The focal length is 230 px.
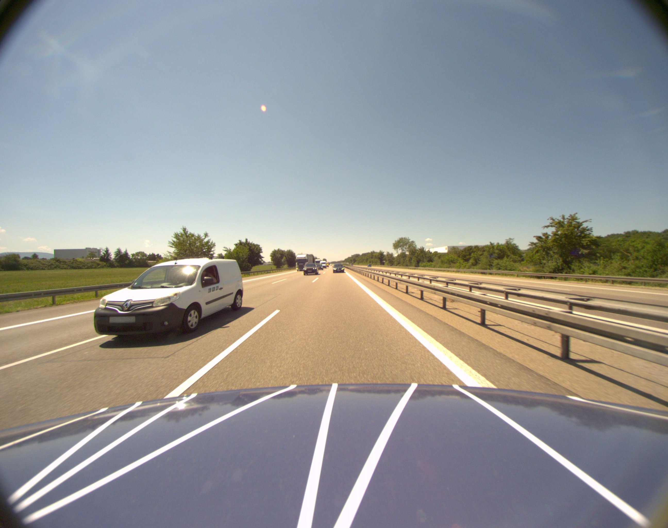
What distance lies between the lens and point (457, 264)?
4978 cm

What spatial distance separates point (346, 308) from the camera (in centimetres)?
847

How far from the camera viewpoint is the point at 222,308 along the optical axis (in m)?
7.05

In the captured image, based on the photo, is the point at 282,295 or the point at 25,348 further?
the point at 282,295

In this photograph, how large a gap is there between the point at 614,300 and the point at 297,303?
15.0 metres

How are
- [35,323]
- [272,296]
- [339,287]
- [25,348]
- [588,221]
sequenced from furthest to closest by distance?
[588,221], [339,287], [272,296], [35,323], [25,348]

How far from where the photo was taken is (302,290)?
1438 cm

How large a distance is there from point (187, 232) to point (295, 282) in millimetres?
20134

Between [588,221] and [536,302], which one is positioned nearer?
[536,302]

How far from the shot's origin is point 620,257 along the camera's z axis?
2206 cm

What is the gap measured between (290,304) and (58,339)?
6349mm

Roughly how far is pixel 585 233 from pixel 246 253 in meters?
48.9

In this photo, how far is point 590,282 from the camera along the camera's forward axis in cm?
2243

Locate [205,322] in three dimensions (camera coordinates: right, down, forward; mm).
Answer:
(-3543, 1522, 6400)

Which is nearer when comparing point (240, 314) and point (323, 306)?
point (240, 314)

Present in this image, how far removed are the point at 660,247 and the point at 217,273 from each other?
31.6 m

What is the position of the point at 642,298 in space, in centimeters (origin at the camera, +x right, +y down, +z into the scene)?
(1619, 165, 1237)

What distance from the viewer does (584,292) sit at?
47.9 feet

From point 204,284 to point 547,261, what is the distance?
35.1 m

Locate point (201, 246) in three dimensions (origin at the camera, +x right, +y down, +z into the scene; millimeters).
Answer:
(-17656, -2597, 30922)

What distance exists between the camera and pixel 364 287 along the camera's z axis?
14963mm

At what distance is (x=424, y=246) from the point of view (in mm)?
69800

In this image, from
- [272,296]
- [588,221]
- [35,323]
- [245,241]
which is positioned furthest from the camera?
[245,241]
